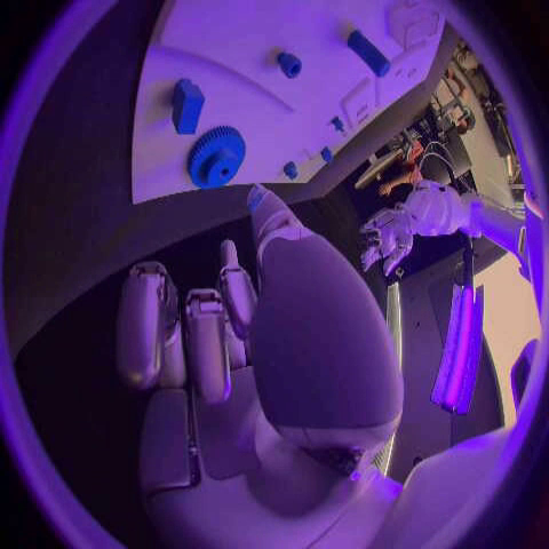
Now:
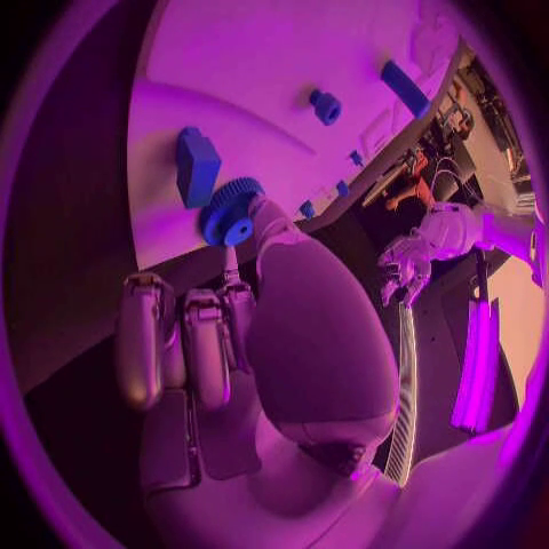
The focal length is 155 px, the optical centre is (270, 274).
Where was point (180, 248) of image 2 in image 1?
[170, 187]
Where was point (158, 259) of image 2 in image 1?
[151, 194]
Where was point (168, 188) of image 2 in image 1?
[166, 127]
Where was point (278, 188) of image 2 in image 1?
[259, 141]
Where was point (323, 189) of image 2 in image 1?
[306, 152]
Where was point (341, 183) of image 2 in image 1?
[325, 150]
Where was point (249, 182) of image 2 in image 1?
[232, 131]
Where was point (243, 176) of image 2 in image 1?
[226, 125]
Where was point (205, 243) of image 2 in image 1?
[192, 183]
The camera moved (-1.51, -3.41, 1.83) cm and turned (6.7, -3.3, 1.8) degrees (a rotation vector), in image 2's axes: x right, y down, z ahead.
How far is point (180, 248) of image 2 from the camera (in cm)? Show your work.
In image 1: (170, 187)
Lens distortion: too large to triangulate
Depth ~ 12.6 cm
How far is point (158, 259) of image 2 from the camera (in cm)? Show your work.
In image 1: (151, 194)
Lens distortion: too large to triangulate
Depth ~ 11.3 cm
